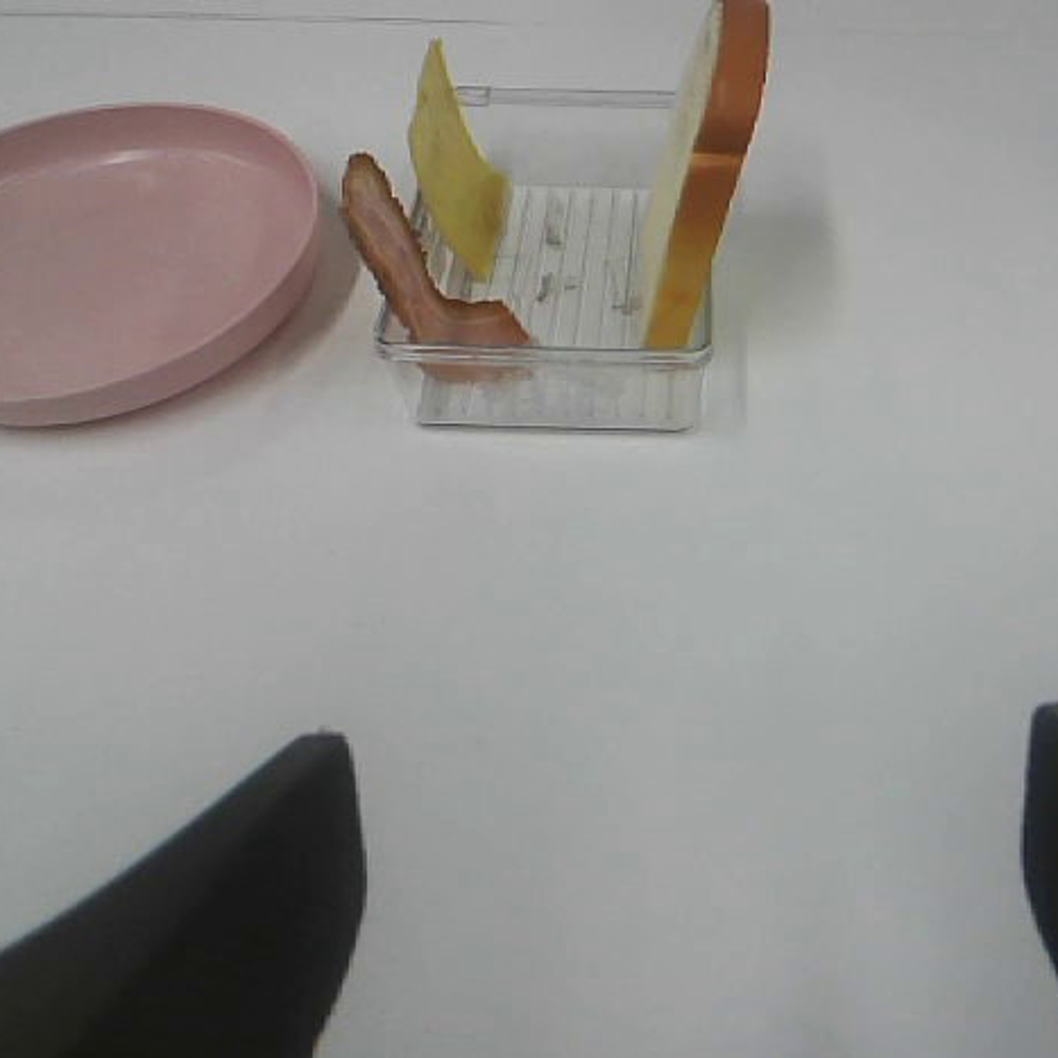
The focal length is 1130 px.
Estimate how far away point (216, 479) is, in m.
0.457
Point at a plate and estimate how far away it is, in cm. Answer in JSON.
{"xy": [134, 243], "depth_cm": 54.4}
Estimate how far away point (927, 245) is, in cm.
55.3
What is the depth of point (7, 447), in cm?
46.8
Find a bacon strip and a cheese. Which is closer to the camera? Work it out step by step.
Bacon strip: pixel (436, 318), depth ≈ 45.6 cm
Cheese: pixel (465, 193), depth ≈ 53.4 cm
Compare the depths: 45.6 < 53.4
Closer to the camera: bacon strip
